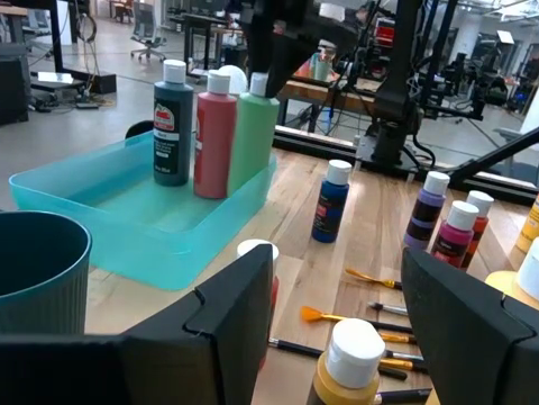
Query: If this photo were rotated 90 degrees counterclockwise, would the dark bottle at (335, 183) be above or below the red bottle at (216, 101)?
[A] below
[B] above
Result: B
Query: Which side of the green bottle at (257, 108) is its far side from the gripper, right or left, as the camera sees it?
[A] left
[B] right
Result: A
Query: When the gripper slides sideways to push the dark teal round cup, which side of the gripper trails, left or right, from the camera's view?
[A] right
[B] left
Result: A
Query: Measuring x from the photo's centre, increasing to the right, is the dark teal round cup's horizontal error negative or positive?
[A] positive
[B] negative
Result: B
Query: Which way do you tap the dark bottle at (335, 183), right or left in this view, to open the gap between it and the red bottle at (216, 101)?
[A] left
[B] right
Result: B
